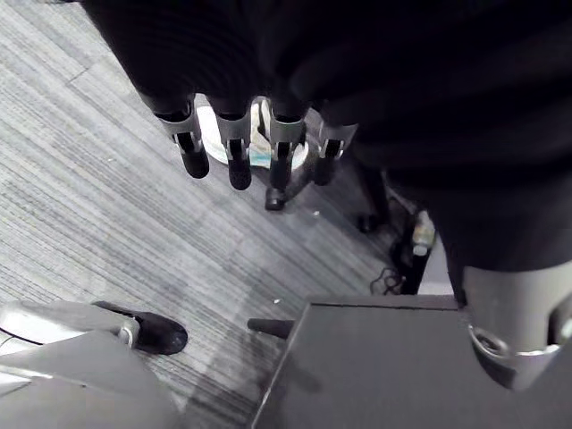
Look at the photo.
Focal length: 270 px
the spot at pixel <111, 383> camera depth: 17.4 centimeters
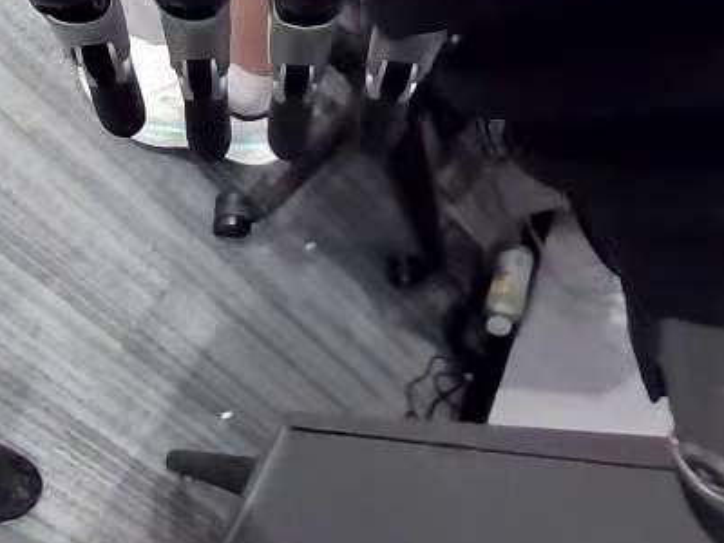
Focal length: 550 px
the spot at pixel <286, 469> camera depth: 43.5 centimeters
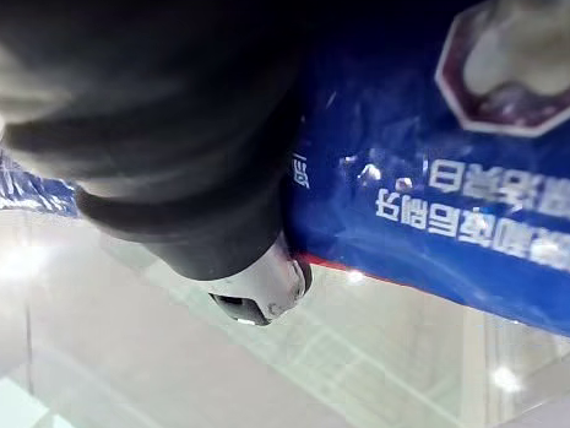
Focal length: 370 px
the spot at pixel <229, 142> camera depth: 6.4 centimeters
